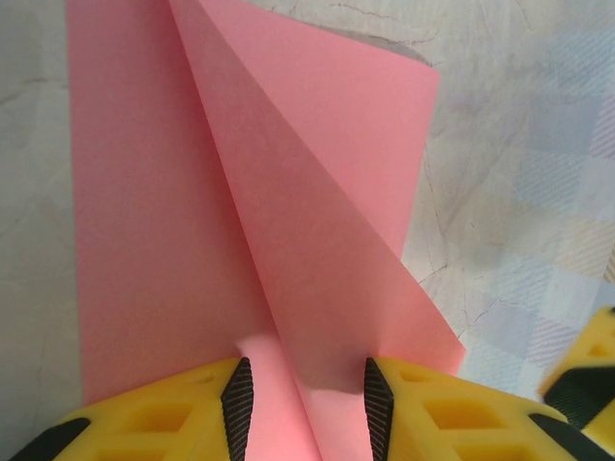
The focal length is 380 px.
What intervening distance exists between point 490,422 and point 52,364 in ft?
0.239

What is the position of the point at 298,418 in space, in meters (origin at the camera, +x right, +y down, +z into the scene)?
(-0.003, 0.056, 0.112)

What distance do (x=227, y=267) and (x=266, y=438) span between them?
55mm

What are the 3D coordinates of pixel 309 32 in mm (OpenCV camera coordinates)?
(0, -41, 79)

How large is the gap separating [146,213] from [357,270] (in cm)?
5.8

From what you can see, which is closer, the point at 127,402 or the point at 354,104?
the point at 127,402

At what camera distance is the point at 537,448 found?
54 mm

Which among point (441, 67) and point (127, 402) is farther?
point (441, 67)

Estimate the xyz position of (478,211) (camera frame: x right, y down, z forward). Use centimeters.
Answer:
(7.4, -0.8, 16.5)

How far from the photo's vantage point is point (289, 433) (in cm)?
11.1

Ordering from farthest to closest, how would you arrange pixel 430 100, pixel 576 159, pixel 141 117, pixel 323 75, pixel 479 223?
pixel 576 159 → pixel 479 223 → pixel 430 100 → pixel 323 75 → pixel 141 117

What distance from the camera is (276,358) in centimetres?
9.9

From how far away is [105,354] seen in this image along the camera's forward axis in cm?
6.8

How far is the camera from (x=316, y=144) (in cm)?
8.7

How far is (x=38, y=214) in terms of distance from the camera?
55 millimetres

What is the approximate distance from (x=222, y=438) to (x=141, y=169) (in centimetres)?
4.8

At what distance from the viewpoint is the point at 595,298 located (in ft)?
1.684

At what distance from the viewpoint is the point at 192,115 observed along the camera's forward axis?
0.218 ft

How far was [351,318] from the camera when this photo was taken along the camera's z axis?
10.6cm

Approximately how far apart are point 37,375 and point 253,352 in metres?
0.044

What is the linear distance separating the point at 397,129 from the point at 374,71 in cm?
1.9

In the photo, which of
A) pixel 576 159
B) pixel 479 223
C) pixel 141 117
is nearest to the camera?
pixel 141 117

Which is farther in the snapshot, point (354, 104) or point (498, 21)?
point (498, 21)
